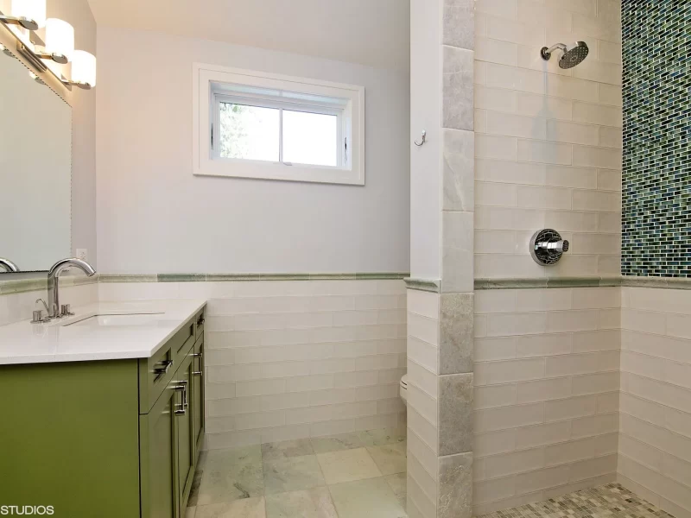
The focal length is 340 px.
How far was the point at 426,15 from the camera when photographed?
1.41 meters

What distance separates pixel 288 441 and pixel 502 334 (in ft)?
4.95

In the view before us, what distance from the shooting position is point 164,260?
203 cm

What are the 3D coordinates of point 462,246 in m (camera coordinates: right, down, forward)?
(0.47, -0.05, 1.35)

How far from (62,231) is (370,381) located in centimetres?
193

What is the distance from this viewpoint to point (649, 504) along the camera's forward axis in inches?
59.6

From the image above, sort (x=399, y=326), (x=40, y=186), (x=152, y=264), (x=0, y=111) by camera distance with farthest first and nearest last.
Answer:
(x=399, y=326)
(x=152, y=264)
(x=40, y=186)
(x=0, y=111)

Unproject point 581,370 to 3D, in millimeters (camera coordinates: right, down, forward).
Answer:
(1110, 526, 1596)

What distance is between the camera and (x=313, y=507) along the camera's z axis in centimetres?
158

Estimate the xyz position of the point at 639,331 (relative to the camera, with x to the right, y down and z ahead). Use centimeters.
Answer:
(138, 34, 159)

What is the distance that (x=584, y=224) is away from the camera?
1.60 meters

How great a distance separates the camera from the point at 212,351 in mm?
2090

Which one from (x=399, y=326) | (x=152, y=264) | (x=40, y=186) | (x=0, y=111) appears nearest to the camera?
(x=0, y=111)

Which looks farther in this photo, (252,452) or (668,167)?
(252,452)

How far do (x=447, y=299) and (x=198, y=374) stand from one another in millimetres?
1280

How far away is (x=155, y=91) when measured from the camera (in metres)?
2.01

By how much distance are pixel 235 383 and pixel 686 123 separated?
2.61 m

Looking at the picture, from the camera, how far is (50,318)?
1328 mm

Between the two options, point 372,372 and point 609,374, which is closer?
point 609,374

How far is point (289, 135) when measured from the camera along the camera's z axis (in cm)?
233

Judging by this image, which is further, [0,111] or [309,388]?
[309,388]

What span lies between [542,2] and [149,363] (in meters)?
2.09

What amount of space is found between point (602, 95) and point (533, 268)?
919mm
